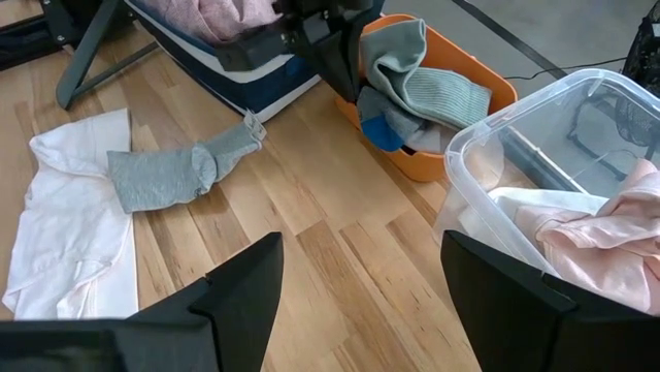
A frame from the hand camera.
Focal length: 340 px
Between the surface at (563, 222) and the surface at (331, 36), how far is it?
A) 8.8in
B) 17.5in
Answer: A
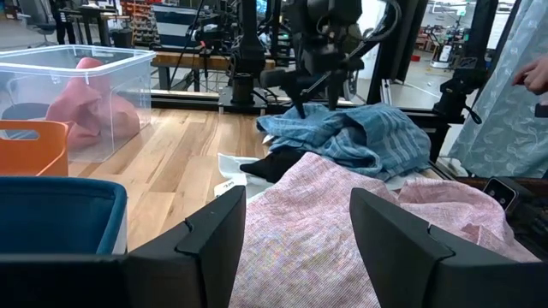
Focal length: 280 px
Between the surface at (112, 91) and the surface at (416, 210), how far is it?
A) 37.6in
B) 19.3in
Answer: B
